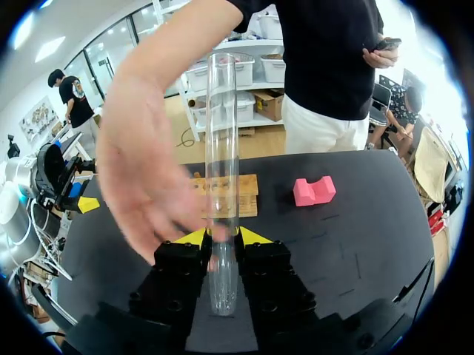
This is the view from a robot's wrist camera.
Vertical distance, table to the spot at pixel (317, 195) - 1.8 centimeters.
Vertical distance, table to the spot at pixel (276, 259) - 19.6 centimeters.
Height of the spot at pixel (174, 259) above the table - 20.5 centimeters.
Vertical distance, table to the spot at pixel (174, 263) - 20.4 centimeters.
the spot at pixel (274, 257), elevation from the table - 19.7 centimeters.
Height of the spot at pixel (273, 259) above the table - 19.6 centimeters.
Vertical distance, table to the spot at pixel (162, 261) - 20.5 centimeters.
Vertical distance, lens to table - 28.0 centimeters.
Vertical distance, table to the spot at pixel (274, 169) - 0.0 centimeters.
